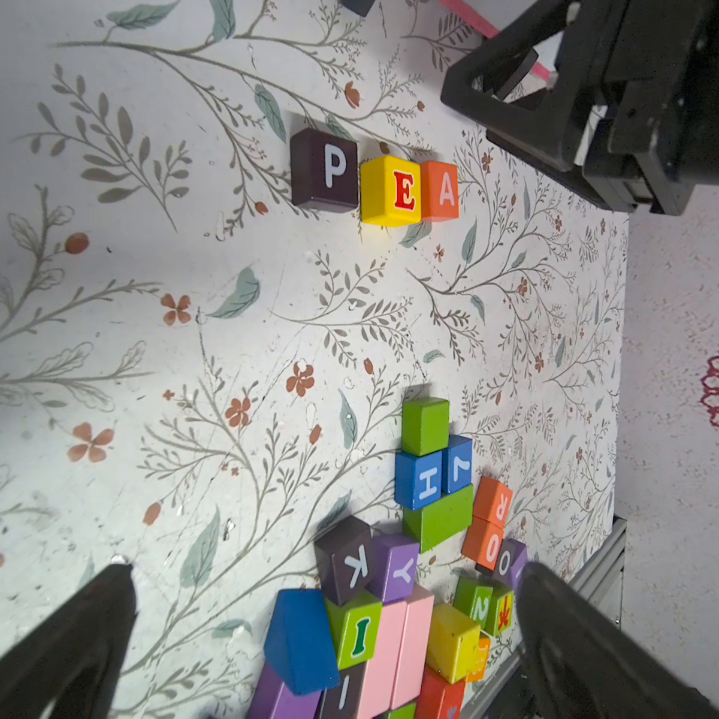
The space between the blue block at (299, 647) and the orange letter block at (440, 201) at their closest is 19.9cm.
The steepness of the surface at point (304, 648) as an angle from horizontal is 43°.
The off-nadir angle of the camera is 43°.
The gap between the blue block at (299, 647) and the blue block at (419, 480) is 6.9cm.
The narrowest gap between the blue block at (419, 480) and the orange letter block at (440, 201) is 13.1cm.
